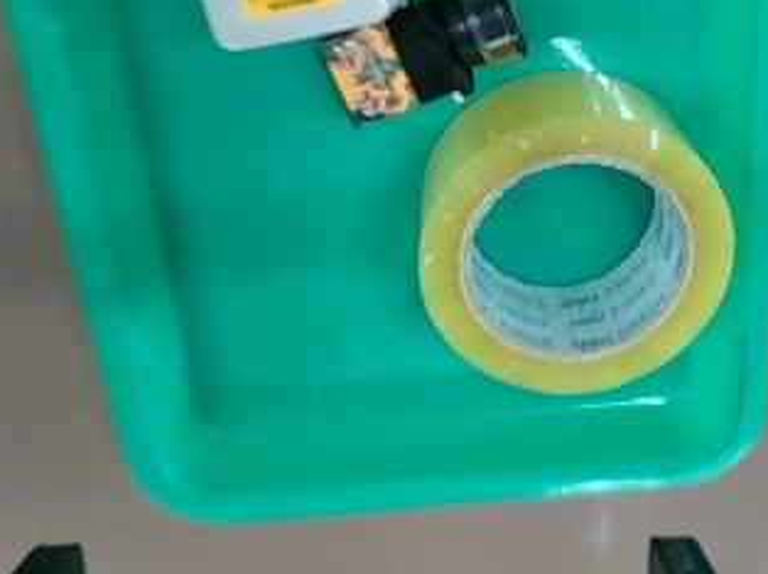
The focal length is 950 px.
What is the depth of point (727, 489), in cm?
44.1
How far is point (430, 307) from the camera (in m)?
0.337
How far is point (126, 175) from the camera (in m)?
0.354
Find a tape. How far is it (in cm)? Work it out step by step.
Location: (585, 337)
Edges: (576, 72), (576, 391)
Apparent size = 391 - 72 = 319 px
Actual size ≈ 11.8 cm
Depth = focal length × actual size / apparent size = 950 × 11.8 / 319 = 35.1 cm
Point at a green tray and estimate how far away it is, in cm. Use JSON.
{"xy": [241, 226], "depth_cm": 37.6}
